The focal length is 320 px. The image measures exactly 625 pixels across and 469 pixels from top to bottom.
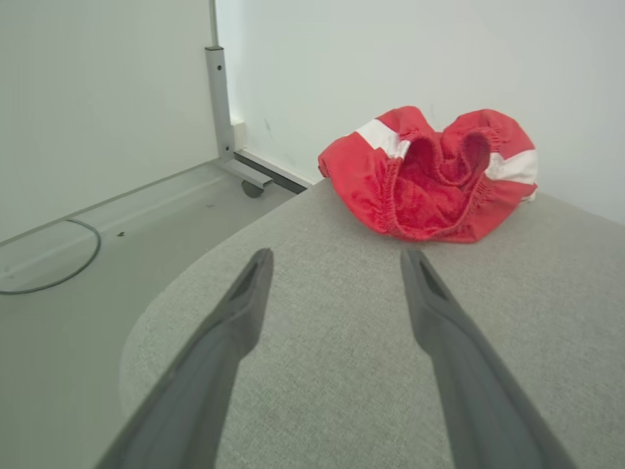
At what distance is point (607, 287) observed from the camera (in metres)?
0.28

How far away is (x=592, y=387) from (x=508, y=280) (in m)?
0.11

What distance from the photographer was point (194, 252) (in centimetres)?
86.3

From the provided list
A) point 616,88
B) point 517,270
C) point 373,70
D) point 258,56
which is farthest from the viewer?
point 258,56

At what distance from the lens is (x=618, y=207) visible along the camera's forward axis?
0.53 meters

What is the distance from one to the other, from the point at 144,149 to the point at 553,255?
869 mm

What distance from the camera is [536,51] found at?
512 mm

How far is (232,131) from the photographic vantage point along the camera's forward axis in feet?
3.15

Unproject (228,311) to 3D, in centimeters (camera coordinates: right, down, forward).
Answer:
(-2.2, 2.0, 8.2)

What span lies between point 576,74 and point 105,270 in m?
1.06

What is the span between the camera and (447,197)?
325mm

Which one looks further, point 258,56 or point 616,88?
point 258,56

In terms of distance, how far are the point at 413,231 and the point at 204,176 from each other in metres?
0.94

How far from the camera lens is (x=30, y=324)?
661 mm

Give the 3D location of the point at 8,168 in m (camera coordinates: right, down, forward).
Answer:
(-0.579, -0.126, 0.615)

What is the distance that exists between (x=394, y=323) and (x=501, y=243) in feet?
0.55

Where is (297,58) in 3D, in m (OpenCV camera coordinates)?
(-0.035, -0.431, 0.792)

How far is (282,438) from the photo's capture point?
199mm

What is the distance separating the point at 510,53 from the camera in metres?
0.54

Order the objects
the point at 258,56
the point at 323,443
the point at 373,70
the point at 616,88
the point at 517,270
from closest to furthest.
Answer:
the point at 323,443
the point at 517,270
the point at 616,88
the point at 373,70
the point at 258,56

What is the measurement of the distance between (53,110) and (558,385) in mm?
877

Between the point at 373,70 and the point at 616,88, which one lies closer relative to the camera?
the point at 616,88
